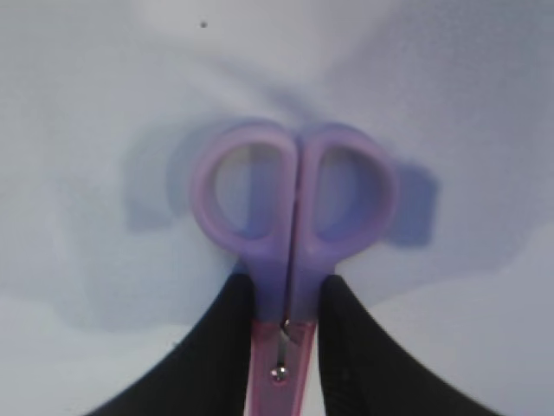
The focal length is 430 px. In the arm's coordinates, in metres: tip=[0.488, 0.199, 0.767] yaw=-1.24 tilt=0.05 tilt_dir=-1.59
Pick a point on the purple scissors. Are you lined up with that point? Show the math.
Purple scissors: pixel (290, 209)
Spot straight below the gripper: (285, 306)
Offset right in the image ≈ 0.001 m
Offset up in the image ≈ 0.029 m
Image right, in the arm's axes = (cos(yaw), sin(yaw)) = (cos(-1.24), sin(-1.24)) = (0.325, -0.946)
Image up, in the arm's axes = (-sin(yaw), cos(yaw)) = (0.946, 0.325)
Move = offset right · image right + offset up · image up = 0.001 · (0.325, -0.946) + 0.029 · (0.946, 0.325) = (0.028, 0.008) m
New position = tip + move = (0.488, 0.199) + (0.028, 0.008) = (0.516, 0.207) m
Distance to move = √(0.028² + 0.008²) = 0.029 m
Lined up (within 0.02 m)? 0.029 ≥ 0.02, so no
